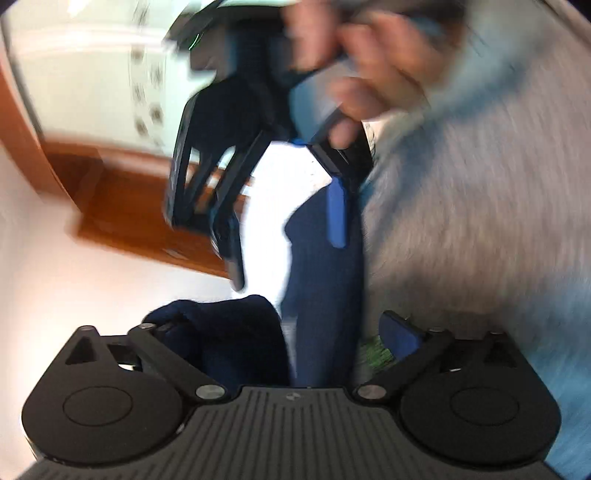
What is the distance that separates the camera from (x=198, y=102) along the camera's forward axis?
0.12 m

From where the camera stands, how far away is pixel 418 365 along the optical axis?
0.233 feet

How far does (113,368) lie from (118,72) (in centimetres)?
148.2

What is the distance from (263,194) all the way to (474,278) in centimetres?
47.8

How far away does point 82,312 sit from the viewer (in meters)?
1.89

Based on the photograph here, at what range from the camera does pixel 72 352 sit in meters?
0.07

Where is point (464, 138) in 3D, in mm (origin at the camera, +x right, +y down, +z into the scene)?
(77, -49, 99)

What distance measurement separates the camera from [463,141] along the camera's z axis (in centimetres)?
9.9

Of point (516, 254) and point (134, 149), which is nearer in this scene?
point (516, 254)

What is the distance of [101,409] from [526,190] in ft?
0.47

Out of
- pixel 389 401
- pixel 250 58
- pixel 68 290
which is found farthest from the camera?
pixel 68 290

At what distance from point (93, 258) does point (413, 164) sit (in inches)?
107.74

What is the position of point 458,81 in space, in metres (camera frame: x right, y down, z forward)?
(0.085, -0.085, 0.102)

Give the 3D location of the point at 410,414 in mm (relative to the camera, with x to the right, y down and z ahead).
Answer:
(28, 40, 53)

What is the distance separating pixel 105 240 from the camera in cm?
214.6

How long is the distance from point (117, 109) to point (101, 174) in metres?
1.54

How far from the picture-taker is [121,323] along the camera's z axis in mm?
2008

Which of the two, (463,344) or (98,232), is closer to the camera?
(463,344)

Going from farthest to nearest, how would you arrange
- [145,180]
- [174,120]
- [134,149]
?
[145,180], [134,149], [174,120]

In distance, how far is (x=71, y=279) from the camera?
1934mm

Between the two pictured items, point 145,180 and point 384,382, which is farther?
point 145,180

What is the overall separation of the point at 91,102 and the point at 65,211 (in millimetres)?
1588

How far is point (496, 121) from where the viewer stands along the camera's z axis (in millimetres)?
81
